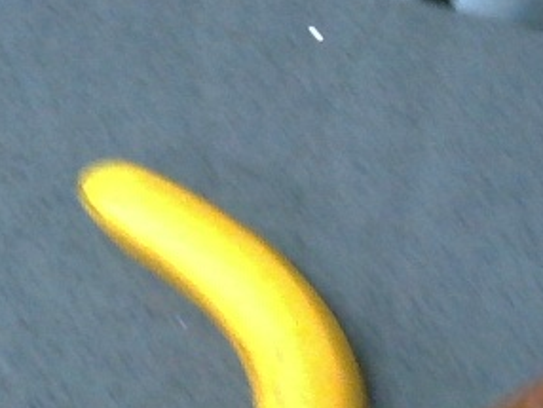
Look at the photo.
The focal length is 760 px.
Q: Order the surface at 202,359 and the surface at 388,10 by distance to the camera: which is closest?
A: The surface at 202,359.
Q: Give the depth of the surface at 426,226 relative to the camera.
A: 13.3 inches.
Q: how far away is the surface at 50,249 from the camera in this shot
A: 13.2 inches.
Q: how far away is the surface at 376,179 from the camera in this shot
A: 14.0 inches.
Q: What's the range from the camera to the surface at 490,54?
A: 16.0 inches.
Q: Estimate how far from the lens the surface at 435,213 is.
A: 13.5 inches.
